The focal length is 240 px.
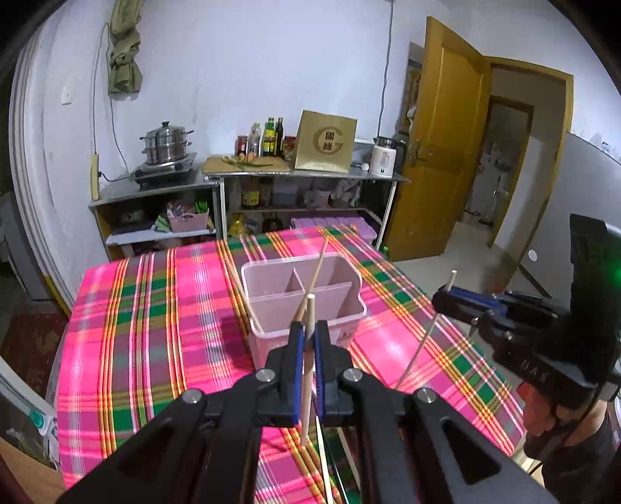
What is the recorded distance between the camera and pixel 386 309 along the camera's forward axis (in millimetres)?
452

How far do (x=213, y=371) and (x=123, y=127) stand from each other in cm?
161.1

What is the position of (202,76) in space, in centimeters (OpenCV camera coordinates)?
(-64.7, -109.0, 105.6)

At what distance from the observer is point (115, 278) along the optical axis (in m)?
0.414

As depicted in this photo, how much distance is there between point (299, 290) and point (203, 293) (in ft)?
0.743

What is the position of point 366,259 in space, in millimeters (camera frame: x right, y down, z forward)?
(143, 18, 597)

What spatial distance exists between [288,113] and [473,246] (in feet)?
8.229

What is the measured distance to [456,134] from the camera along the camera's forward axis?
1388 mm

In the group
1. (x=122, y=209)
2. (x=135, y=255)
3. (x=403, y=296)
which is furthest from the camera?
(x=135, y=255)

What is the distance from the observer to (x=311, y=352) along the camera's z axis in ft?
0.378

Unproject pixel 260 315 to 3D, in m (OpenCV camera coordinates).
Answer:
(-0.062, 0.078, 0.285)

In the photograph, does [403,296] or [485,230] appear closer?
[403,296]

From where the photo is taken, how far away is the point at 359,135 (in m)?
1.593

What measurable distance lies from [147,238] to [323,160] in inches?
40.31

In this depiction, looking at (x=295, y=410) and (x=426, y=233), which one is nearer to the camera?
(x=295, y=410)

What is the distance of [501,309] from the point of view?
13.5 cm

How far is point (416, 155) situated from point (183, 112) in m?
1.508

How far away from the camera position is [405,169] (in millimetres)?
1380

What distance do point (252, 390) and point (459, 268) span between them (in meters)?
2.372

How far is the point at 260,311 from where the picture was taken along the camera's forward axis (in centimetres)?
28.2

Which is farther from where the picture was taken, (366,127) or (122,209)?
(366,127)

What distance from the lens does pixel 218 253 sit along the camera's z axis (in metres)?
0.547

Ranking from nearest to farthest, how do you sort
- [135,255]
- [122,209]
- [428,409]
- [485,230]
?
[428,409] < [122,209] < [135,255] < [485,230]
